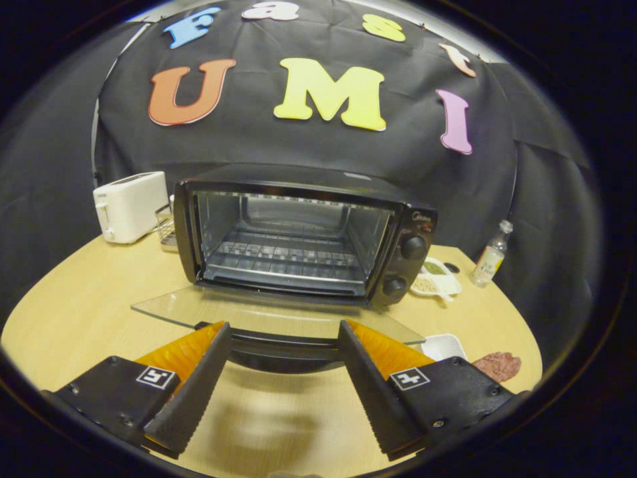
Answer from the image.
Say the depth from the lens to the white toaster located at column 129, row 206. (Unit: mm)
Close to 337 mm.
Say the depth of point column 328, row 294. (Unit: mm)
Close to 299 mm.
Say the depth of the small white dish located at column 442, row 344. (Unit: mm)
Close to 218 mm.
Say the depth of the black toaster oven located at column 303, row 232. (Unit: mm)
Close to 465 mm.
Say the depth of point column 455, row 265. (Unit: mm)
Close to 522 mm.
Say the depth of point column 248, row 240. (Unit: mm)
Close to 385 mm.
